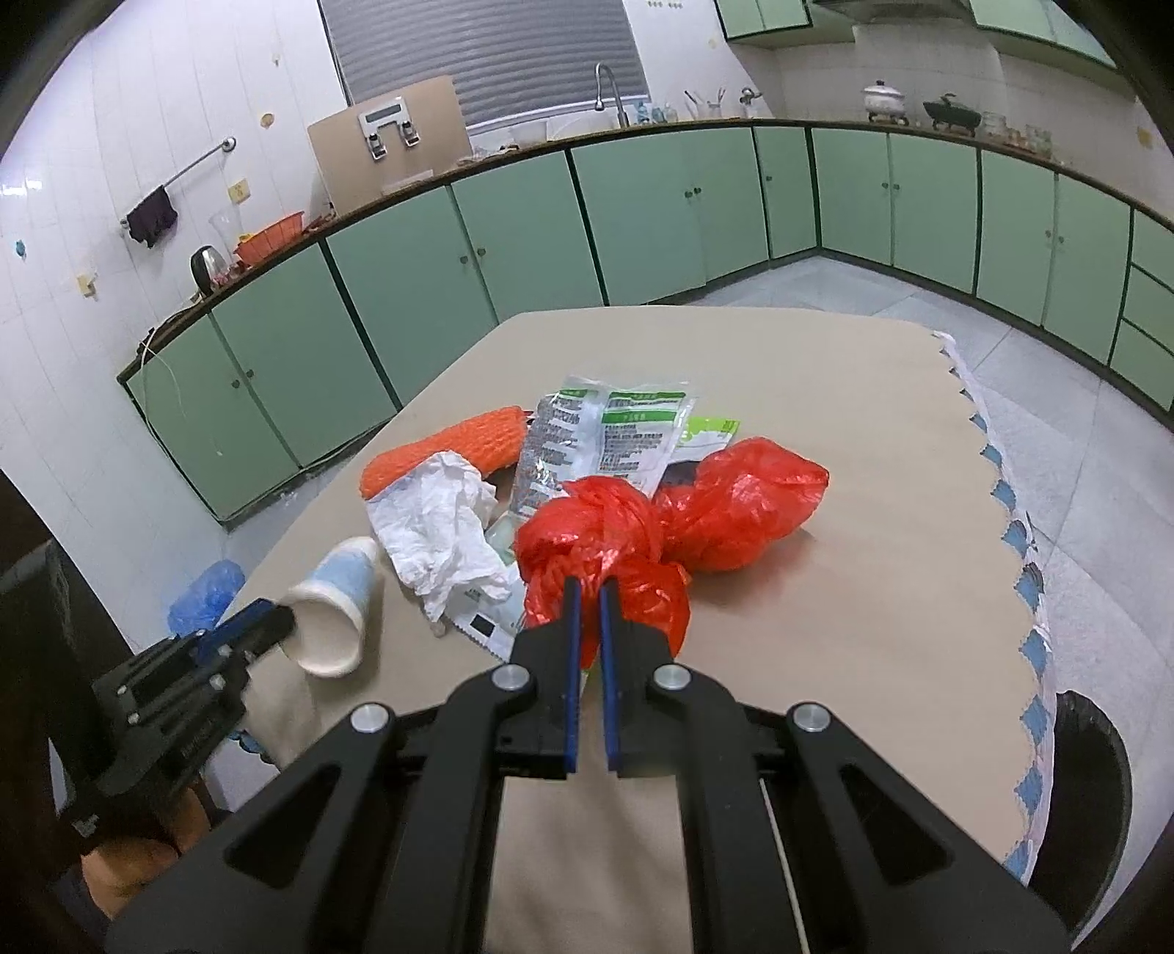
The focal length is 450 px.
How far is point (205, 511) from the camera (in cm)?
128.5
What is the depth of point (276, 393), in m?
1.220
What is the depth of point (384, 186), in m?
1.206
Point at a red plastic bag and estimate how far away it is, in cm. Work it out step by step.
Position in the image: (756, 492)
Endpoints: (707, 457), (766, 546)
Apparent size = sqrt((766 - 707)**2 + (546 - 457)**2) = 107 px
Real size ~ 5.0 cm
Depth = focal length * real size / apparent size = 450 * 5.0 / 107 = 21.0 cm
